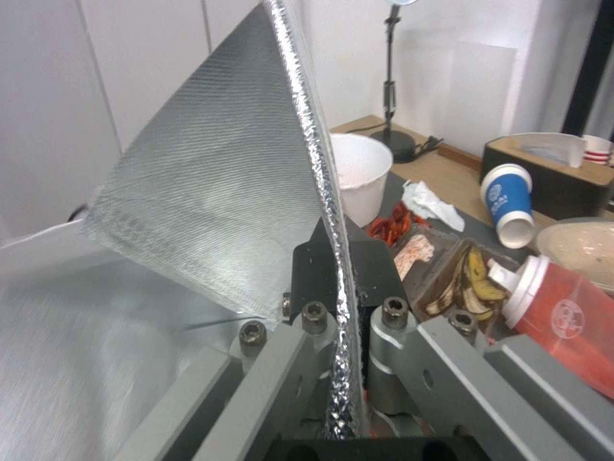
Of the two, the spot at pixel (566, 185) and the spot at pixel (517, 290), the farther is the spot at pixel (566, 185).
Looking through the camera, the spot at pixel (512, 36) is about 72.0 cm away.
The estimated distance from the spot at pixel (541, 281) to the spot at pixel (517, 290) is 2.9 cm.
The image puts the spot at pixel (543, 218) at a depth of 64.1 cm.
Along the camera's viewing axis, the spot at pixel (541, 281) is 40.4 cm out.
The spot at pixel (495, 283) lies at roughly 47.0 cm from the camera.
